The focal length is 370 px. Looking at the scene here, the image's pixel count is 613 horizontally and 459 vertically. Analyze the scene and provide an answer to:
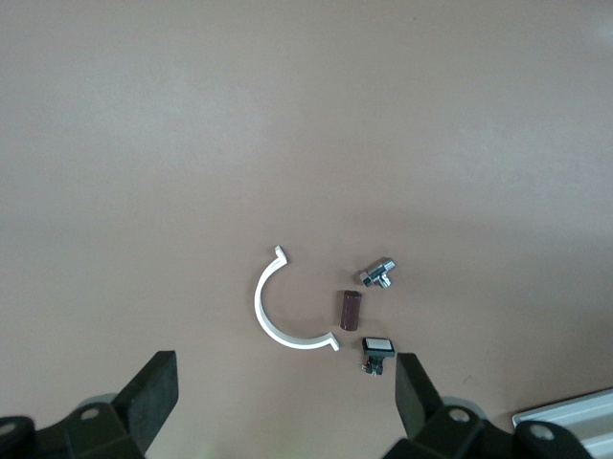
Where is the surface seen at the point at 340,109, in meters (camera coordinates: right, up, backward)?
(0.047, 0.190, -0.567)

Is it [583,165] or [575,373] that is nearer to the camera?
[583,165]

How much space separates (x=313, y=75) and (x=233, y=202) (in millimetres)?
231

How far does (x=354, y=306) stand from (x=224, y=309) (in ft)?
0.71

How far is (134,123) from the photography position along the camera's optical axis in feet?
1.85

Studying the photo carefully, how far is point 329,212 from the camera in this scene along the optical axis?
0.60 m

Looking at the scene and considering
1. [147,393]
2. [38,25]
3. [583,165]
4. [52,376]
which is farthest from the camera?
[52,376]

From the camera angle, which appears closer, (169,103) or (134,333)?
(169,103)

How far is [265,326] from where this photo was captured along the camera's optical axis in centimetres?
60.9

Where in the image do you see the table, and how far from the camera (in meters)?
(283, 361), 0.644 meters

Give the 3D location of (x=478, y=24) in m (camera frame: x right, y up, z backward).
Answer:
(0.252, 0.313, -0.549)

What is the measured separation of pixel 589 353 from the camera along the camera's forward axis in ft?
2.14

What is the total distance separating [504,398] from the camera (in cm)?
66.6

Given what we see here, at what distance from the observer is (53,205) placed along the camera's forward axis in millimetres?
586

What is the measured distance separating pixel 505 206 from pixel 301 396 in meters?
0.48

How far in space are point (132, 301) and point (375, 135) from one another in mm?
483

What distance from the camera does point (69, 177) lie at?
1.898ft

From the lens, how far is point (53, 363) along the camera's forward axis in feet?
2.09
